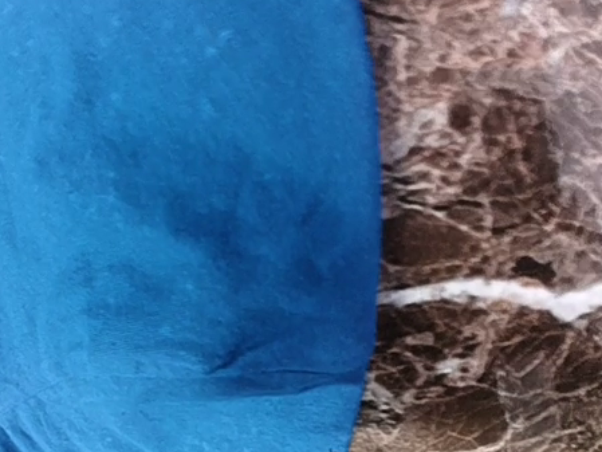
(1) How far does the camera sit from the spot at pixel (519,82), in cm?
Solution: 7.3
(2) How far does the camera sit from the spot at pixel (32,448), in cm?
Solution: 14.8
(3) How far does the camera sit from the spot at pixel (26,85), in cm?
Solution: 9.7
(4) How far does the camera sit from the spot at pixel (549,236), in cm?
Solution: 8.0
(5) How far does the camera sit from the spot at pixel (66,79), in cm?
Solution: 9.3
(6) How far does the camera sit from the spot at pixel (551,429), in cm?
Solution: 9.2
